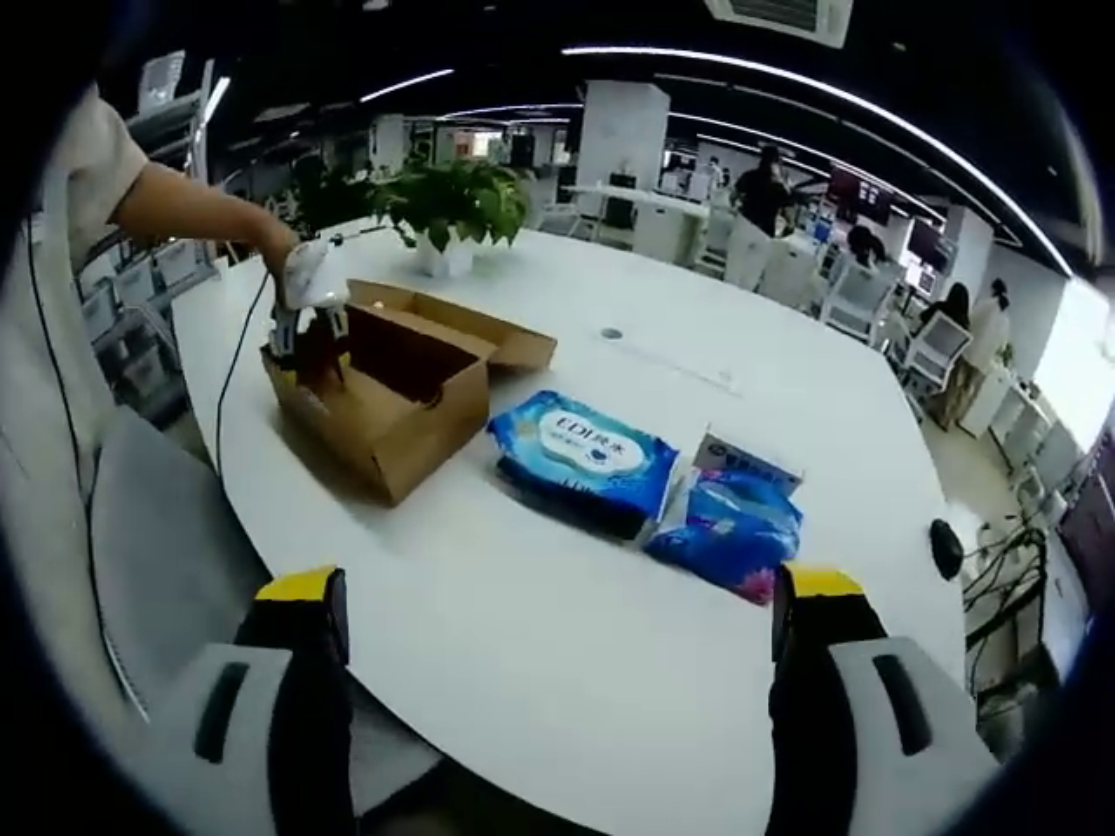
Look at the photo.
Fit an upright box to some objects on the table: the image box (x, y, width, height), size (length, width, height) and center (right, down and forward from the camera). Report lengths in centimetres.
blue wet wipes pack: [645, 470, 158, 134], [12.6, 8.7, 6.4], [15.5, 10.2, 29.3] cm
blue tissue pack: [488, 390, 190, 150], [17.5, 10.9, 4.6], [2.7, 4.4, 36.0] cm

